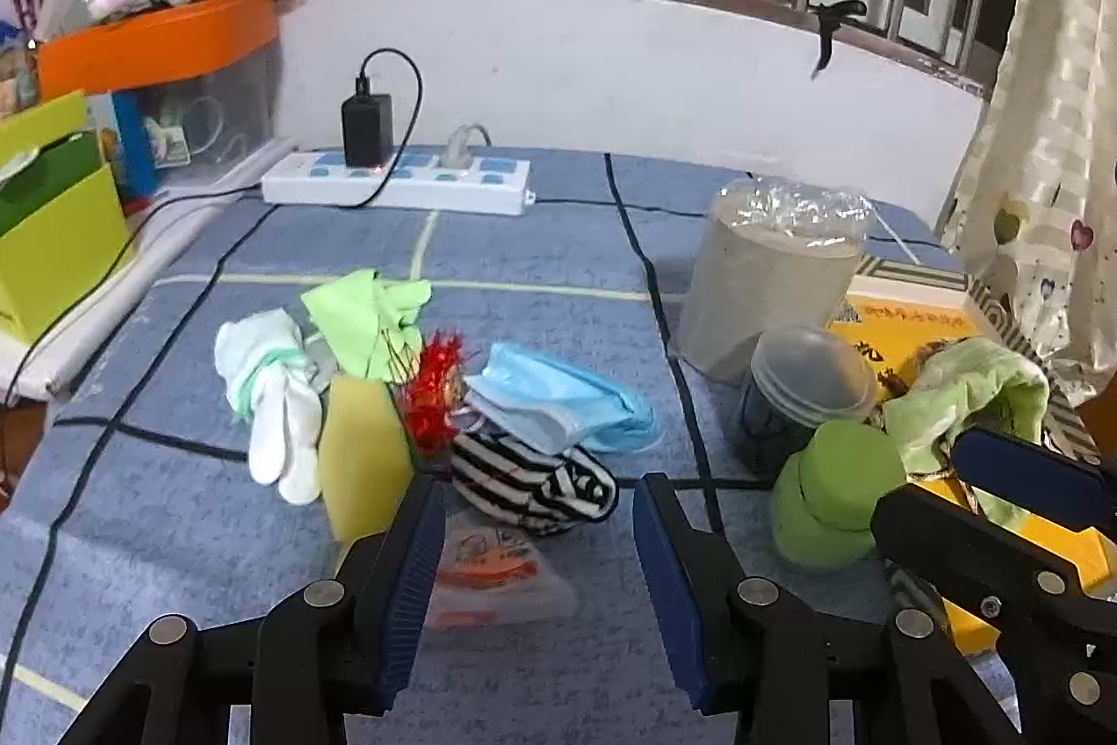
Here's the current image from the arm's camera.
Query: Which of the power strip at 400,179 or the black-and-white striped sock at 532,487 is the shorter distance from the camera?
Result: It looks like the black-and-white striped sock is nearer.
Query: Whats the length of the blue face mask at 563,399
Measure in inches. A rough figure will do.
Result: Best guess, 4 in.
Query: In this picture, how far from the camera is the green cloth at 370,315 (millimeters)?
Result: Estimated at 314 mm.
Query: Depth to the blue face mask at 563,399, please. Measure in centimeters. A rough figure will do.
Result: Somewhere near 24 cm.
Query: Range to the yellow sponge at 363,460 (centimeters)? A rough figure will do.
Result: That's 20 cm.
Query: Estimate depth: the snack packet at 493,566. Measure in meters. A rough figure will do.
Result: Estimated at 0.21 m.
